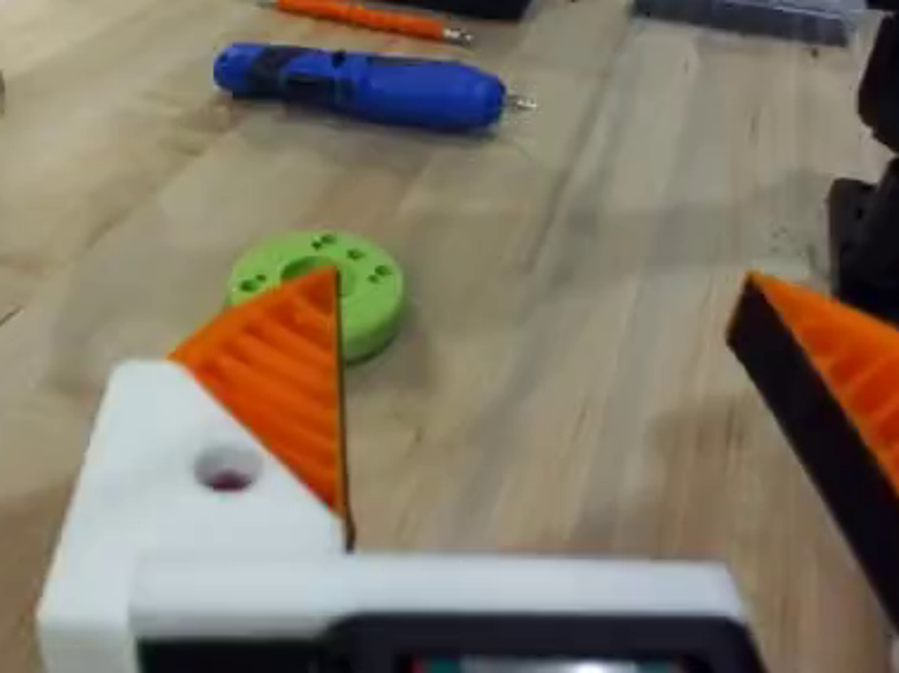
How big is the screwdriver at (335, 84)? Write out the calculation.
Actual span ≈ 23.6 cm
Edge pixels: (213, 72), (532, 105)
Apparent span = √((532 − 213)² + (105 − 72)²) = 321 px
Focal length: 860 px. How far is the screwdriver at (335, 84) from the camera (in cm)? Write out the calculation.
Depth = focal length × actual span ÷ apparent span = 860 × 23.6 ÷ 321 = 63.2 cm
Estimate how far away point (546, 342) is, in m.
0.432
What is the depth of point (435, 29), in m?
0.730
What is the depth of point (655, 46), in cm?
74.6
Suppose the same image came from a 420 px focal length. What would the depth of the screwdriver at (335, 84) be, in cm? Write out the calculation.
Depth = focal length × actual span ÷ apparent span = 420 × 23.6 ÷ 321 = 30.9 cm
